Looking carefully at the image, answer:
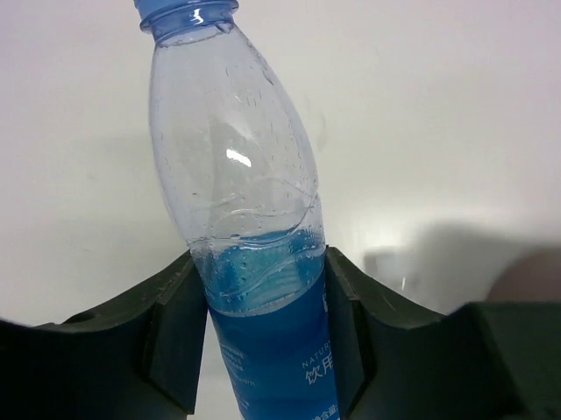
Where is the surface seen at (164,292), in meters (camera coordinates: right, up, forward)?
(-0.032, -0.022, 0.093)

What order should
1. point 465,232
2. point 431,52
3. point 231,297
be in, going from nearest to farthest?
point 231,297, point 465,232, point 431,52

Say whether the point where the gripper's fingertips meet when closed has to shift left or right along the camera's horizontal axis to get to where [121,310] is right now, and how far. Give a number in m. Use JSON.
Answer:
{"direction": "left", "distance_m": 0.031}

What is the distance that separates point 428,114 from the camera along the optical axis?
1.066 ft

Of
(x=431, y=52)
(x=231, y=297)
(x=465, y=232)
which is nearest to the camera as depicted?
(x=231, y=297)

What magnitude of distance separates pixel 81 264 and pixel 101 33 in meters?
0.239

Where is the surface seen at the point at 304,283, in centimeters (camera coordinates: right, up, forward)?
(0.7, -2.5, 11.8)

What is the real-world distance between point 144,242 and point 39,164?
0.450 feet

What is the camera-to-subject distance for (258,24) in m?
0.346

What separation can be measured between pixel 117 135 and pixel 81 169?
4.9cm

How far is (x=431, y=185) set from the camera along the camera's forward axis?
317 mm

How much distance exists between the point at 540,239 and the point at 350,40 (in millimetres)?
257

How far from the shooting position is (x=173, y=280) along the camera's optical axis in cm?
10.3

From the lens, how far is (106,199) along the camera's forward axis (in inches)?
13.19

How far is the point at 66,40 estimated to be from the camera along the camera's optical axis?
35.6cm

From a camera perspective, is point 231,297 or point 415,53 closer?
point 231,297

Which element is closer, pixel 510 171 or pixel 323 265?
pixel 323 265

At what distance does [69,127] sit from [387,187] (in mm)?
320

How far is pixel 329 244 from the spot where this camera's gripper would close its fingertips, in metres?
0.174

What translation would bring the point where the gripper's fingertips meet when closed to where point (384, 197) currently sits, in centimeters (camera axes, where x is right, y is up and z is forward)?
(10.0, 3.1, 16.9)

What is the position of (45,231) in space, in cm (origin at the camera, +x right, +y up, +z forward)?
(-23.5, -2.1, 33.5)

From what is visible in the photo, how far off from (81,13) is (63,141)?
0.458 ft

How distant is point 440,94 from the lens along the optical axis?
12.84 inches

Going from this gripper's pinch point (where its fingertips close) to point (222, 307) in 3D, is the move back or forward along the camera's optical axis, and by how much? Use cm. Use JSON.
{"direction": "back", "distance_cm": 3.4}

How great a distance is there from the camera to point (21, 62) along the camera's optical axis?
1.168ft

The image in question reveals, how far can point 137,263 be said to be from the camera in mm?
326
